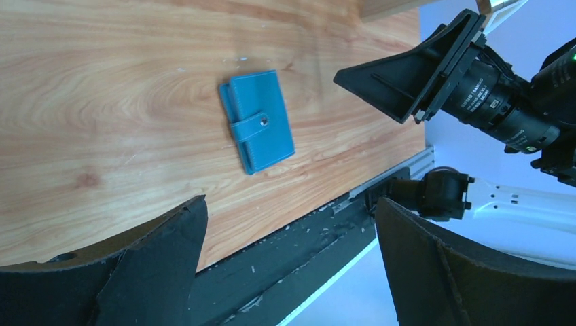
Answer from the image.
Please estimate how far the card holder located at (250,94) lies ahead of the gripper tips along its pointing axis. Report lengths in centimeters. 17.8 cm
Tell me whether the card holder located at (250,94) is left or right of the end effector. left
